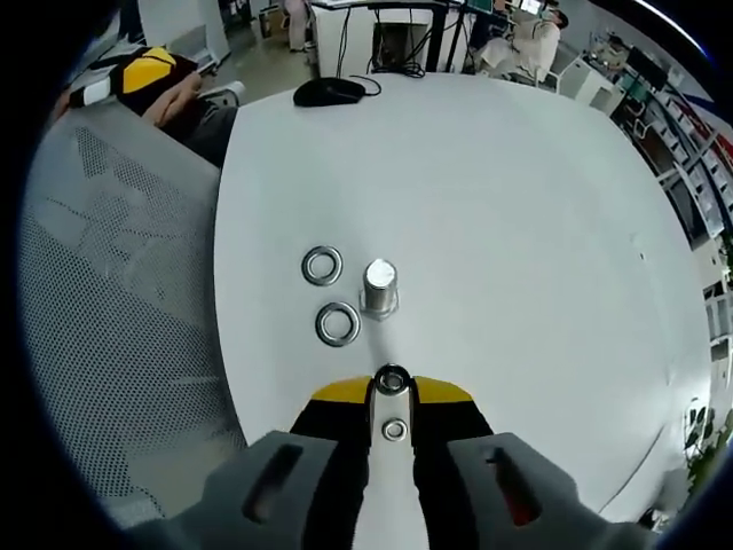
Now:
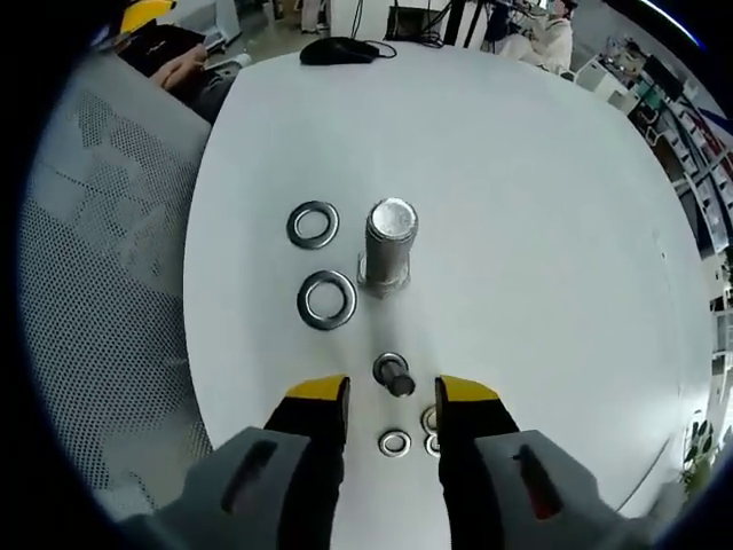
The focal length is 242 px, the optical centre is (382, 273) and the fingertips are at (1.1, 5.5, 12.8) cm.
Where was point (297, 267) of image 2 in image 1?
[312, 300]
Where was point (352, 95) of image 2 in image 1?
[345, 140]
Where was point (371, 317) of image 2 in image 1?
[373, 336]
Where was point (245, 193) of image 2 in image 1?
[261, 238]
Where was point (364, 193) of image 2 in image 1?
[360, 233]
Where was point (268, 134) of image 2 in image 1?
[274, 184]
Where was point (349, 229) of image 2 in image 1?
[351, 270]
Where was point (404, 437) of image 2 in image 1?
[403, 424]
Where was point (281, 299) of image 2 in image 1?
[301, 325]
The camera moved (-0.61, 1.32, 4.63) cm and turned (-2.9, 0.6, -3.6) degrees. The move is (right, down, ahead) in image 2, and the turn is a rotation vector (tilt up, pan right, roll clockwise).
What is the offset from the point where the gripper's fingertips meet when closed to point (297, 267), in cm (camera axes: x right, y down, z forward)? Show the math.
Same point in image 1: (312, 300)
Lens distortion: too large to triangulate
Depth by eye ~ 15.0 cm
Right of the camera ~ -5.5 cm
Down from the camera ~ -0.4 cm
From the fingertips = (right, down, depth) - fingertips = (-5.5, -0.4, 15.0) - (1.1, 5.5, 12.8) = (-6.6, -5.9, 2.2) cm
Between the fingers? no
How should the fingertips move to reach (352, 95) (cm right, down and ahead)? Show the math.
Same point in image 1: (345, 140)
Lens distortion: too large to triangulate
Depth by eye ~ 21.1 cm
Right of the camera ~ -3.3 cm
Down from the camera ~ -19.4 cm
From the fingertips = (right, down, depth) - fingertips = (-3.3, -19.4, 21.1) - (1.1, 5.5, 12.8) = (-4.4, -24.9, 8.3) cm
Between the fingers? no
